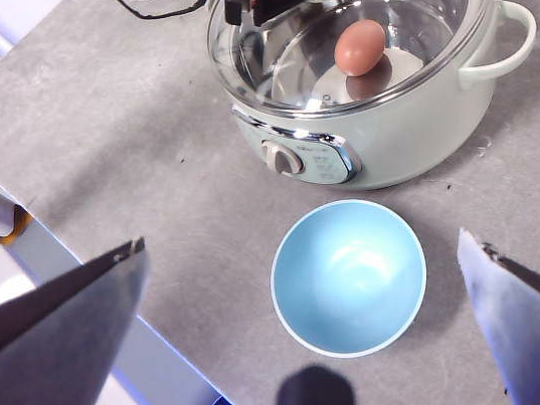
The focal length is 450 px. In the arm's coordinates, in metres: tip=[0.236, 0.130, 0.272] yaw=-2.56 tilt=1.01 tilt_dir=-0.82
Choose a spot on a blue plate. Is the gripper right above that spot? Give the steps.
Blue plate: pixel (347, 276)
Going straight down, the gripper lands at: (397, 394)
Offset right in the picture ≈ -0.031 m
Offset up in the picture ≈ 0.089 m
Picture right, in the arm's axes = (cos(yaw), sin(yaw)) = (cos(-2.56), sin(-2.56)) = (-0.836, -0.549)
Picture up, in the arm's axes = (-sin(yaw), cos(yaw)) = (0.549, -0.836)
Move = offset right * picture right + offset up * picture up = -0.031 * (-0.836, -0.549) + 0.089 * (0.549, -0.836) = (0.075, -0.057) m
Target = tip + move = (0.236, 0.130) + (0.075, -0.057) = (0.311, 0.073) m
Length of the move = sqrt(0.075^2 + (-0.057)^2) = 0.094 m
Lined up (within 0.02 m)? 0.094 >= 0.02, so no
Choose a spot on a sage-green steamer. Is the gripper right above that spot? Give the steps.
Sage-green steamer: pixel (430, 124)
Going straight down, the gripper lands at: (397, 394)
Offset right in the picture ≈ 0.054 m
Offset up in the picture ≈ 0.169 m
Picture right, in the arm's axes = (cos(yaw), sin(yaw)) = (cos(-2.56), sin(-2.56)) = (-0.836, -0.549)
Picture up, in the arm's axes = (-sin(yaw), cos(yaw)) = (0.549, -0.836)
Move = offset right * picture right + offset up * picture up = 0.054 * (-0.836, -0.549) + 0.169 * (0.549, -0.836) = (0.048, -0.171) m
Target = tip + move = (0.236, 0.130) + (0.048, -0.171) = (0.284, -0.041) m
Length of the move = sqrt(0.048^2 + (-0.171)^2) = 0.178 m
Lined up (within 0.02 m)? 0.178 >= 0.02, so no
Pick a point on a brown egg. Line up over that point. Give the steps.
Brown egg: pixel (362, 46)
Going straight down, the gripper lands at: (397, 394)
Offset right in the picture ≈ 0.008 m (as if seen from straight overhead; perspective puts the point's pixel left of the landing spot)
Offset up in the picture ≈ 0.270 m
Picture right, in the arm's axes = (cos(yaw), sin(yaw)) = (cos(-2.56), sin(-2.56)) = (-0.836, -0.549)
Picture up, in the arm's axes = (-sin(yaw), cos(yaw)) = (0.549, -0.836)
Move = offset right * picture right + offset up * picture up = 0.008 * (-0.836, -0.549) + 0.270 * (0.549, -0.836) = (0.142, -0.230) m
Target = tip + move = (0.236, 0.130) + (0.142, -0.230) = (0.378, -0.100) m
Length of the move = sqrt(0.142^2 + (-0.230)^2) = 0.270 m
Lined up to begin with (within 0.02 m)? 0.270 >= 0.02, so no
